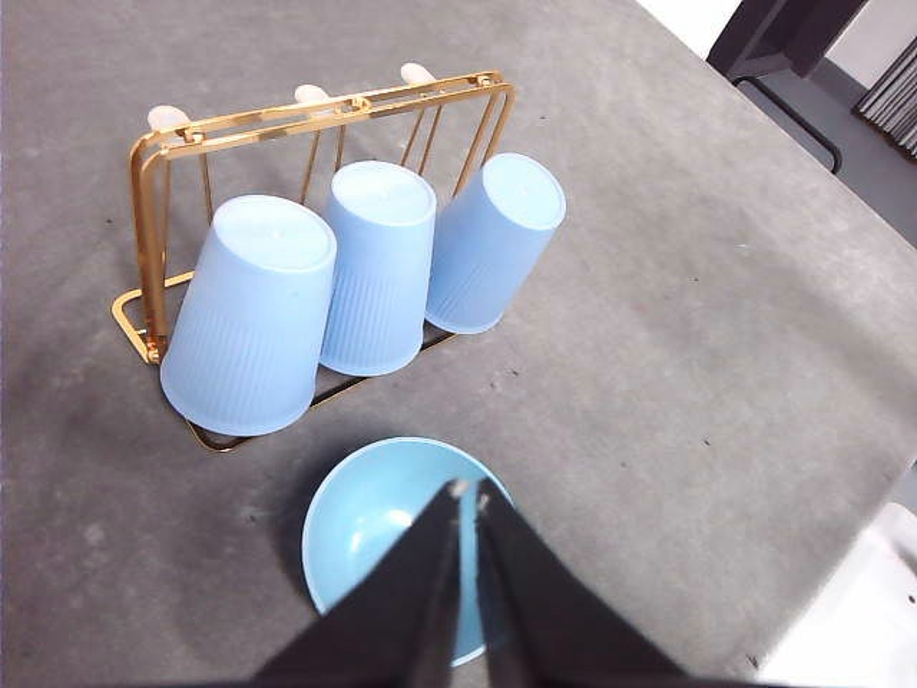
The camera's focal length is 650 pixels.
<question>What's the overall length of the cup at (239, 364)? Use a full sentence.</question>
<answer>Taking its longest dimension, the cup at (239, 364) measures about 12.6 cm.</answer>
